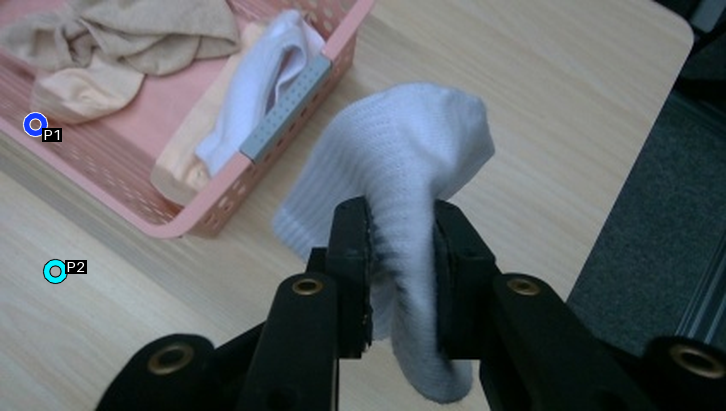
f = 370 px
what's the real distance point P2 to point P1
10.5 centimeters

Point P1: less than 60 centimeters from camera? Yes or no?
yes

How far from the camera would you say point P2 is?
26.9 centimeters

